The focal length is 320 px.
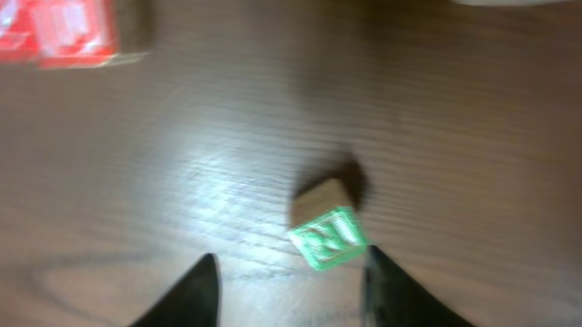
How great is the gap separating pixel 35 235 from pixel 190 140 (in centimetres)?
12.2

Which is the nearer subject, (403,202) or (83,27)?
(83,27)

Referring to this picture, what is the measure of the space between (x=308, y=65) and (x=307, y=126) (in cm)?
3.0

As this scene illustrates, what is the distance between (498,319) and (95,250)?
0.860 feet

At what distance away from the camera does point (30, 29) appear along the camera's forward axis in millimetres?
120

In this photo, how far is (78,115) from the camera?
16.3 centimetres

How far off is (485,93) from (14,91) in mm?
238

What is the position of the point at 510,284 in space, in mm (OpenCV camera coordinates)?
(135, 75, 196)

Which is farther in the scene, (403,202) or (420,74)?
(403,202)

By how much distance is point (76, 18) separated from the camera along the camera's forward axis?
11.8 cm

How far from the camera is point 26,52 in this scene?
12.3cm

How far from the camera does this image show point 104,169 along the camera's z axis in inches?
6.85

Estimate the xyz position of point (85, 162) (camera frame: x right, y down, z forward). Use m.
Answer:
(-0.115, -0.001, 0.173)

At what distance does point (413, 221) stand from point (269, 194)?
84 mm

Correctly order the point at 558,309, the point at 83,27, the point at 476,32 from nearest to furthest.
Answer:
1. the point at 83,27
2. the point at 476,32
3. the point at 558,309

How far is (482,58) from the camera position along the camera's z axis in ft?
0.490

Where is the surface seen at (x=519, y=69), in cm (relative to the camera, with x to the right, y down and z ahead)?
(10.8, -4.5, 15.1)

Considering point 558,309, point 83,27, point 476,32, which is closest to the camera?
point 83,27

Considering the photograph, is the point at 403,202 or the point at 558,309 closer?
the point at 403,202

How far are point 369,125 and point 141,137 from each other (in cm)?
12.0

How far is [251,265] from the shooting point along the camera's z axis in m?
0.196

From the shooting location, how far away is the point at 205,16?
0.145m

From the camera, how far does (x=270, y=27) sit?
0.146m
